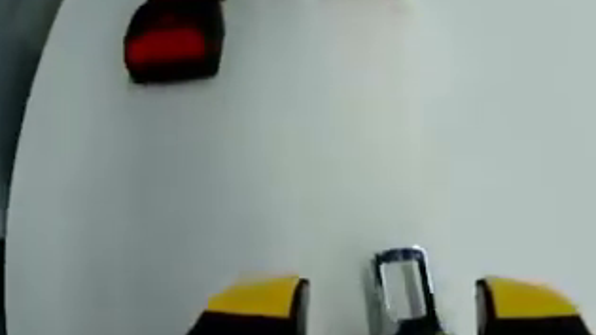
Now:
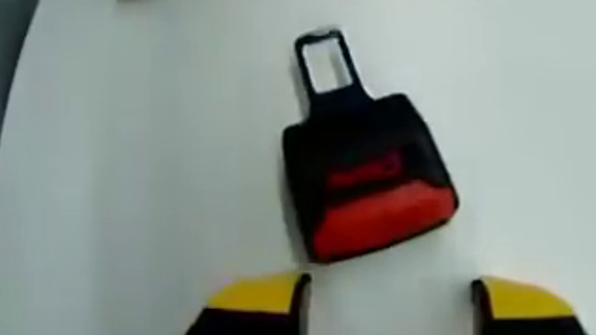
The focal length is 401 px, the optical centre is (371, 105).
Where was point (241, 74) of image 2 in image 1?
[266, 201]
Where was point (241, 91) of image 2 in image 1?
[267, 221]
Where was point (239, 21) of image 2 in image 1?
[262, 137]
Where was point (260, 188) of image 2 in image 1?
hidden
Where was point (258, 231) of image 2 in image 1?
out of view
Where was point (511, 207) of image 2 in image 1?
out of view
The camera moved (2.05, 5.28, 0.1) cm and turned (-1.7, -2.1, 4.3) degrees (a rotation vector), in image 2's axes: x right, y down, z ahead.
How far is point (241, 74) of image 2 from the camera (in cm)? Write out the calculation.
Same point in image 1: (266, 201)
Lens distortion: too large to triangulate
Depth ≈ 16.7 cm
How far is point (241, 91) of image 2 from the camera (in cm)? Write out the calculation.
Same point in image 1: (267, 221)
Lens distortion: too large to triangulate
Depth ≈ 16.3 cm
